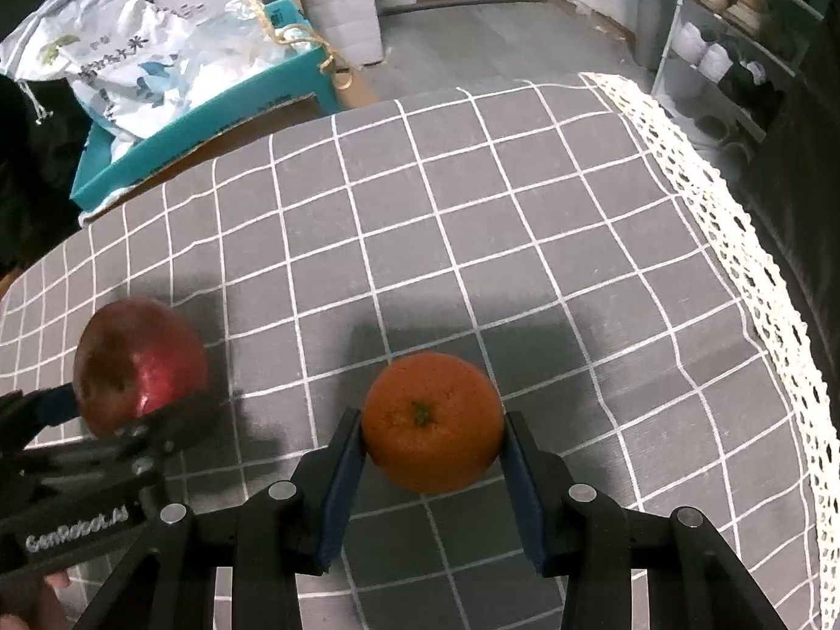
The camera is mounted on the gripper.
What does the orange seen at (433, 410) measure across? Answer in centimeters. 4.0 centimeters
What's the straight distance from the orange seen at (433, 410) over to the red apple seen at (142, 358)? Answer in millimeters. 114 millimeters
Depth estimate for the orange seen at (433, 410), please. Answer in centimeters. 9.8 centimeters
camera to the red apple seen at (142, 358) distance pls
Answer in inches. 4.5 inches
